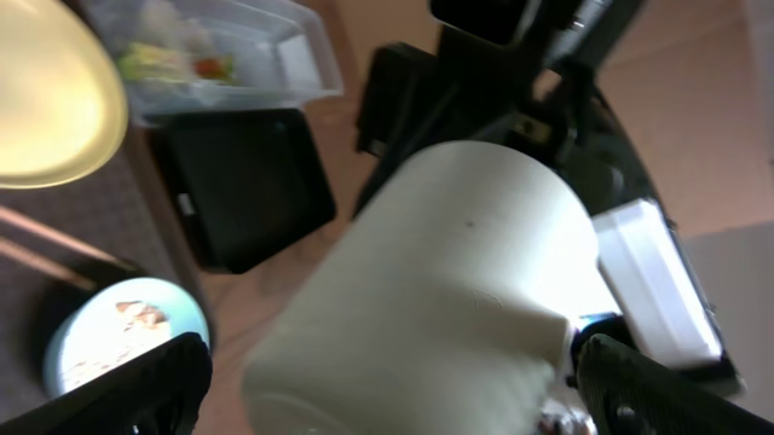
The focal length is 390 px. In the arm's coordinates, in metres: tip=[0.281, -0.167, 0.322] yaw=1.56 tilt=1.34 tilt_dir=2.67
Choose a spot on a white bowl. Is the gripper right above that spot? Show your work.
White bowl: pixel (79, 336)
Spot straight below the gripper: (386, 357)
Offset right in the picture ≈ 0.076 m (measured parallel to the ground, though from here the point appears left of the landing spot)
Offset up in the picture ≈ 0.070 m
Picture right, in the arm's axes = (cos(yaw), sin(yaw)) = (cos(1.56), sin(1.56)) = (0.011, 1.000)
Picture up, in the arm's axes = (-sin(yaw), cos(yaw)) = (-1.000, 0.011)
Move = offset right × picture right + offset up × picture up = 0.076 × (0.011, 1.000) + 0.070 × (-1.000, 0.011) = (-0.069, 0.077) m
New position = tip + move = (0.281, -0.167) + (-0.069, 0.077) = (0.212, -0.090) m
Distance to move = √((-0.069)² + 0.077²) = 0.103 m
Lined up (within 0.02 m)? 0.103 ≥ 0.02, so no
